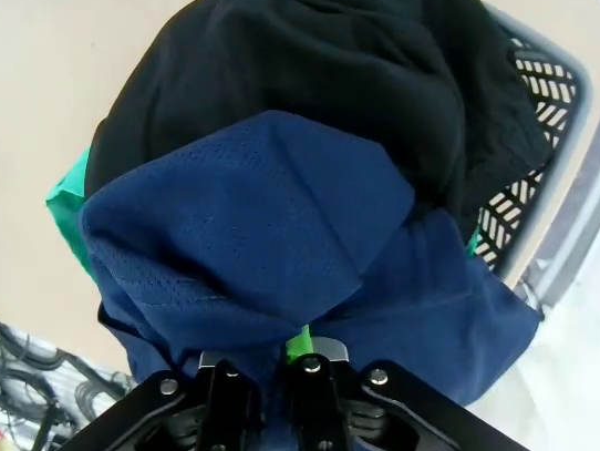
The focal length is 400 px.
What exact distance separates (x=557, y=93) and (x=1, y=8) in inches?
18.40

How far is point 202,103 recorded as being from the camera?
0.12 m

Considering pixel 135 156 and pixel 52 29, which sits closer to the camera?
pixel 135 156

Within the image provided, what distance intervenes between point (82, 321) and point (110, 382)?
0.30 m

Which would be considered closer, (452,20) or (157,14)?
(452,20)

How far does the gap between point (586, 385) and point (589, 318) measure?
249mm

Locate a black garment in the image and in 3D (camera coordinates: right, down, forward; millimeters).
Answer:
(352, 58), at (17, -53, 120)

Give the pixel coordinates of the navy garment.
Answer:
(252, 234)

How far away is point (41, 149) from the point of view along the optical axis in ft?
1.10

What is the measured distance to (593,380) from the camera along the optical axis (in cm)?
107.3

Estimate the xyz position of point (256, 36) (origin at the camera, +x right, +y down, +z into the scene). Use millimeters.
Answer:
(-14, -61, 120)

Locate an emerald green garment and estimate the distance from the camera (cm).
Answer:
(66, 192), 17.1 cm

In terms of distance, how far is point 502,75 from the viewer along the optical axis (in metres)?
0.17

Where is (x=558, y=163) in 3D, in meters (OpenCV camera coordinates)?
(0.156, -0.038, 0.207)

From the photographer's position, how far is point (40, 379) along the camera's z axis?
0.69 m

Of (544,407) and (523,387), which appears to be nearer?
(544,407)

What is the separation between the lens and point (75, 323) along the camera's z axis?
0.43 m

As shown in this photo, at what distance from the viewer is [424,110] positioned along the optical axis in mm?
127

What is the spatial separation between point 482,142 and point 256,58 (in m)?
0.13

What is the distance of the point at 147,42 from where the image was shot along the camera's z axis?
0.968 ft
